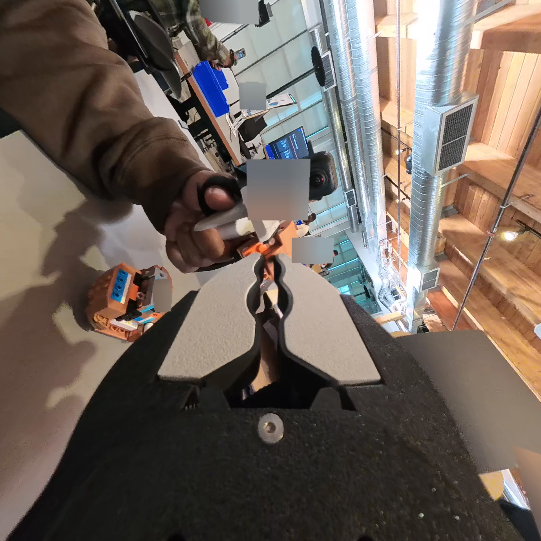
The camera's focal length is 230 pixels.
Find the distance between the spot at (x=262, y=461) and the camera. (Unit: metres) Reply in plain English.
Depth: 0.05 m.
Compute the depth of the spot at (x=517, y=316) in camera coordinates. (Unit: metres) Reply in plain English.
Somewhere near 3.50 m.
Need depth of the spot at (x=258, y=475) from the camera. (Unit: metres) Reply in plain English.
That's 0.04 m.
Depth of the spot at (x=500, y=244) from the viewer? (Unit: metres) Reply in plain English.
I'd say 3.26 m.
